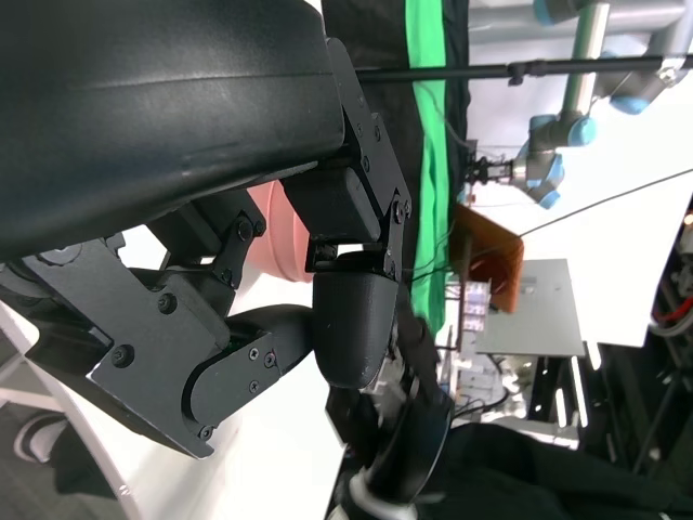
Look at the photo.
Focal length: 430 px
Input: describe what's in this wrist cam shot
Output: A black robot gripper is by a pink object over a white table, with a green strip on black fabric, another robot arm with blue joint caps and a cluttered workspace behind.
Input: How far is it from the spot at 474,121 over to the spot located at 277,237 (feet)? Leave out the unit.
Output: 5.6
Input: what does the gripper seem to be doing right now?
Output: holding or reaching for a pink item
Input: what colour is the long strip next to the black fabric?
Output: bright green
